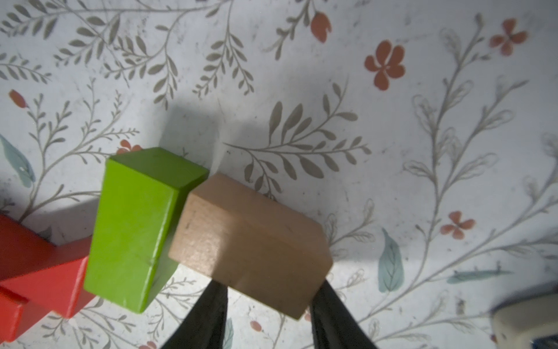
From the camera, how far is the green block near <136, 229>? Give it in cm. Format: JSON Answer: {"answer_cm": 7.7}
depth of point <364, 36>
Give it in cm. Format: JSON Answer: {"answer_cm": 8.1}
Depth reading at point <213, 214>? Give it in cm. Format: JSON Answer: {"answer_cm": 7.2}
